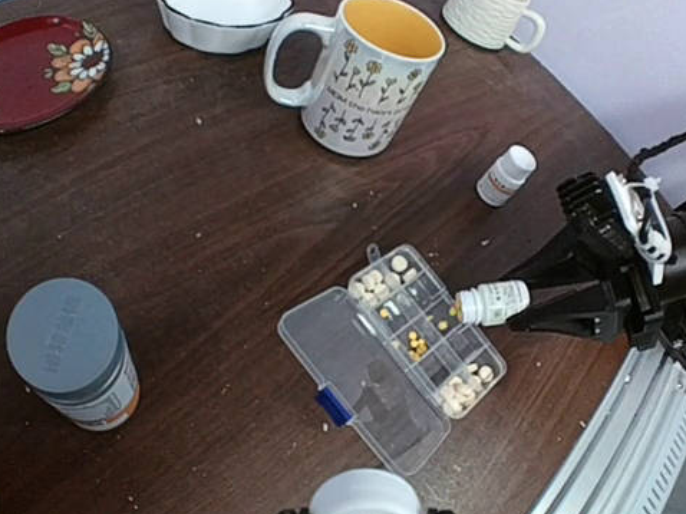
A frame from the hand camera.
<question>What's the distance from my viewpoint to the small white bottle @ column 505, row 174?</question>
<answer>41.8 centimetres</answer>
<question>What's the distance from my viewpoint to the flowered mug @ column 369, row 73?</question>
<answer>33.5 centimetres</answer>
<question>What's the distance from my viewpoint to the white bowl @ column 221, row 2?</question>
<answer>46.7 centimetres</answer>
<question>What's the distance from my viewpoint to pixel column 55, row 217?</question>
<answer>31.0 centimetres</answer>
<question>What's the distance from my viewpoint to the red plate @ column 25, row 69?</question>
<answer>35.2 centimetres</answer>
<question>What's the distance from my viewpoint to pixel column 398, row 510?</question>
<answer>8.2 centimetres</answer>
